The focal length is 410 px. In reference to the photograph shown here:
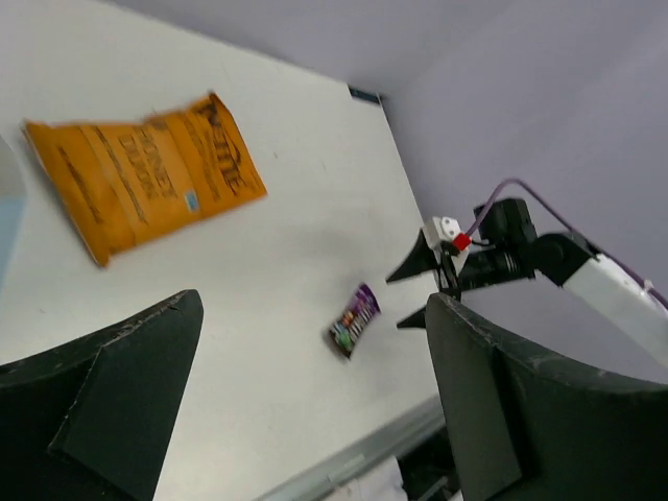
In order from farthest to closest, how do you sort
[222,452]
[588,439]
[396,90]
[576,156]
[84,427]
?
[396,90] > [576,156] > [222,452] > [84,427] > [588,439]

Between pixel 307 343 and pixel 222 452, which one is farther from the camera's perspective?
pixel 307 343

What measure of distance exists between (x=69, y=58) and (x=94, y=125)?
0.454ft

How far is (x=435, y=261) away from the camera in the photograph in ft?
2.118

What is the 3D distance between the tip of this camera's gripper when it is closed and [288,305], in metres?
0.473

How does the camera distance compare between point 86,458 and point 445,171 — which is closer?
point 86,458

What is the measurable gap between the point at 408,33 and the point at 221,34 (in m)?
0.384

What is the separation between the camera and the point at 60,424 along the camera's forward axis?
0.073 meters

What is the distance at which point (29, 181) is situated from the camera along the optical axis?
1.454 ft

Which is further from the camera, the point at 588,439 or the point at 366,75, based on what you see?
the point at 366,75

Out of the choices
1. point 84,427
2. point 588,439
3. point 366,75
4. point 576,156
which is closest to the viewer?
point 588,439

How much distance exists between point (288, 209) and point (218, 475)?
39.9 cm

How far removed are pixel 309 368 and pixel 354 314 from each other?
4.81 inches

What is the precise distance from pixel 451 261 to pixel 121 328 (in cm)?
51.8

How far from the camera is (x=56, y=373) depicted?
7.5 cm

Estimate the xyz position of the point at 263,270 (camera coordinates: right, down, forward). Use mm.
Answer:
(-93, 24, 608)

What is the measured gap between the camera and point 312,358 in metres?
0.613

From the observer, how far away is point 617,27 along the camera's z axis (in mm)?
717

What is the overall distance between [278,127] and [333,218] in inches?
7.51

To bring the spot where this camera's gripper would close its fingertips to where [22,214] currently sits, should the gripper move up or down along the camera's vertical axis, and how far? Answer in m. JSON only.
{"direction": "up", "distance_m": 0.059}

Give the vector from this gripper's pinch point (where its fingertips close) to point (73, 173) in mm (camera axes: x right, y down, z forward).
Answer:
(-264, -103, 283)

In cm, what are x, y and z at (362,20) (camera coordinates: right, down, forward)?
(6.9, -44.3, 76.9)

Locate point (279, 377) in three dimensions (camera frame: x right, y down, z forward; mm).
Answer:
(-65, 169, 564)

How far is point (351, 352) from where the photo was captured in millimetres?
647

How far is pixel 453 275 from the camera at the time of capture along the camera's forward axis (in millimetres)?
568

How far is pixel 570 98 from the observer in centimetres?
77.6

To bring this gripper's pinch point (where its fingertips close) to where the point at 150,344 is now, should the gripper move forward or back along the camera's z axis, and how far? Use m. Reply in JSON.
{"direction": "back", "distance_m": 0.040}
